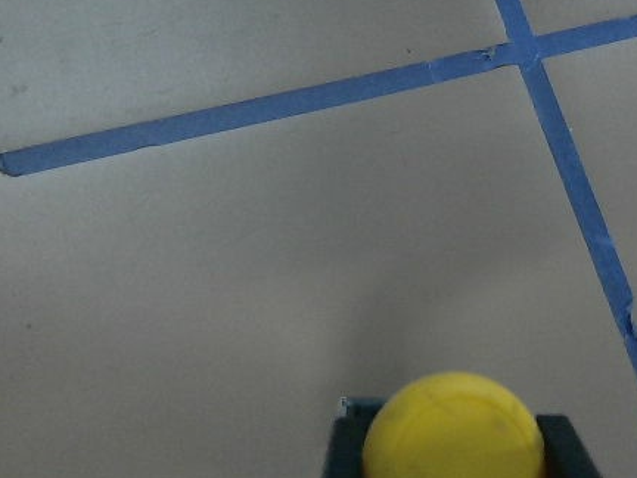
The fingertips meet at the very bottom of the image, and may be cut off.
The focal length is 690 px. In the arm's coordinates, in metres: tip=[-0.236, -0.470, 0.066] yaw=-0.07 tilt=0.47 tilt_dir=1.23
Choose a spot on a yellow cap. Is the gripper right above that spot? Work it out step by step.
Yellow cap: pixel (453, 446)
Spot straight below the gripper: (450, 461)
Error right in the image ≈ -0.004 m
Error up in the image ≈ 0.003 m
Image right, in the arm's axes = (cos(yaw), sin(yaw)) = (cos(-0.07), sin(-0.07)) = (0.998, -0.070)
Image up, in the arm's axes = (-sin(yaw), cos(yaw)) = (0.070, 0.998)
Move = error right * image right + error up * image up = -0.004 * (0.998, -0.070) + 0.003 * (0.070, 0.998) = (-0.004, 0.003) m
New position = tip + move = (-0.236, -0.470) + (-0.004, 0.003) = (-0.240, -0.467) m
Length of the move = sqrt((-0.004)^2 + 0.003^2) = 0.005 m
Lined up (within 0.02 m)? 0.005 < 0.02, so yes
